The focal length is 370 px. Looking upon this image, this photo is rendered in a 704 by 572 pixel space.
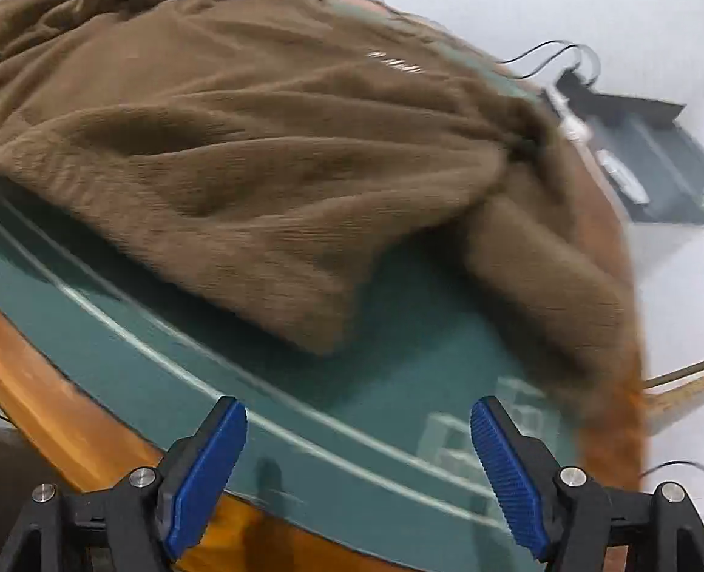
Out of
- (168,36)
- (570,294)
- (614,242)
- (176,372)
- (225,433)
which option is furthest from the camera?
(614,242)

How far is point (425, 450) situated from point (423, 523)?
30mm

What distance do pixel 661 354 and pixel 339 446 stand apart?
1436 mm

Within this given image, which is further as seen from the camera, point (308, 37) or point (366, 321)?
point (308, 37)

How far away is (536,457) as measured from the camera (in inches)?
2.97

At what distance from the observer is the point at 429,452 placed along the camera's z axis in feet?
0.445

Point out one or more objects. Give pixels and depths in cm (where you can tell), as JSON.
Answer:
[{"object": "sweater", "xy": [231, 130]}, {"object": "mat", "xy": [401, 379], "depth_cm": 15.2}]

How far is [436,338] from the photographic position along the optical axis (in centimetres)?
17.1

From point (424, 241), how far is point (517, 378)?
9.2 centimetres

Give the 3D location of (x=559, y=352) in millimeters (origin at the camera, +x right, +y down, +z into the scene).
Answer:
(108, 34, 171)

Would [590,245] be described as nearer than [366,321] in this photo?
No

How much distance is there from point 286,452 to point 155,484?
0.060 meters

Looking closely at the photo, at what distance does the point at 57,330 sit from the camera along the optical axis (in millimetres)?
110

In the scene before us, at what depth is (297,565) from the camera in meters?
0.097

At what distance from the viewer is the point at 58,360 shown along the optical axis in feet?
0.344

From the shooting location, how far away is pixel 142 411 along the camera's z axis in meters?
0.108

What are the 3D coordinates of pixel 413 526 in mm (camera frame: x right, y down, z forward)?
(23, 88, 115)

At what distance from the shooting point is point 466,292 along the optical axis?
0.648 ft
